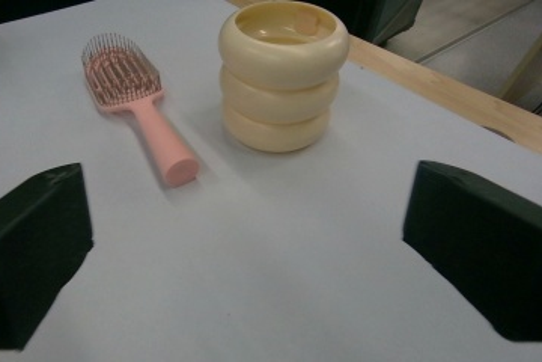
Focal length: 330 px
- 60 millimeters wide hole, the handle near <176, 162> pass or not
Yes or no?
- Yes
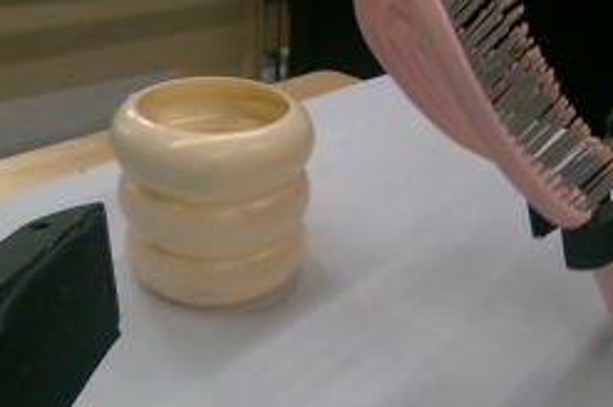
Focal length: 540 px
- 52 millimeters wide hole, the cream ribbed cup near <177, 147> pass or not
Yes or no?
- No
